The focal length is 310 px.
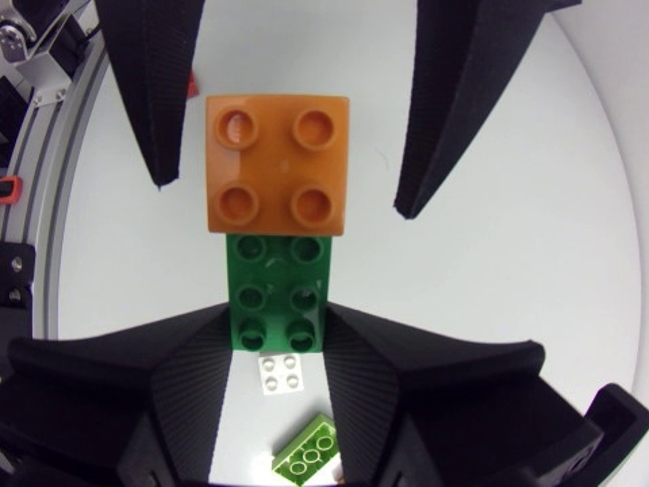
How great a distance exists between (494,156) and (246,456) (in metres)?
0.390

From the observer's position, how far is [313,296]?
0.332 ft

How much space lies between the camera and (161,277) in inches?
9.14

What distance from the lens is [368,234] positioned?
10.39 inches

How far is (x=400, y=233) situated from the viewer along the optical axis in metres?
0.268

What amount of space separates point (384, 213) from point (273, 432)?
213 mm

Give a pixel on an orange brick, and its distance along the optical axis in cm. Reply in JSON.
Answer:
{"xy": [275, 163], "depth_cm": 6.6}

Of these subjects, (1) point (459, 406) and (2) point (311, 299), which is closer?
(1) point (459, 406)

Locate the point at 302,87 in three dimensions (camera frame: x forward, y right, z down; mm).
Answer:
(281, -19, -157)

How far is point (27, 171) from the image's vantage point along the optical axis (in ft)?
0.616

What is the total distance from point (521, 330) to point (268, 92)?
360mm

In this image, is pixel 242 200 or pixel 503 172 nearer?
pixel 242 200

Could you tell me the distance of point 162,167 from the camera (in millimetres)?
68

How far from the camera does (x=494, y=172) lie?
29.7cm

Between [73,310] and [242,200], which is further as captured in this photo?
[73,310]

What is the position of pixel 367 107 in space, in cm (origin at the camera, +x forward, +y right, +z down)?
(28.7, 4.6, -13.5)

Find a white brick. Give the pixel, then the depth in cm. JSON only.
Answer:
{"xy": [283, 375], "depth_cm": 21.6}

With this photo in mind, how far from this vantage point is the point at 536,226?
0.970 ft

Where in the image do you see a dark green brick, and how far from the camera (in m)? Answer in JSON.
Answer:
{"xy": [279, 291], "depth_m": 0.101}

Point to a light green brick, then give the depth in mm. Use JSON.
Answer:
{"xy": [307, 453], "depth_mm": 208}

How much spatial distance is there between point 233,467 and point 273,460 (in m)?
0.041
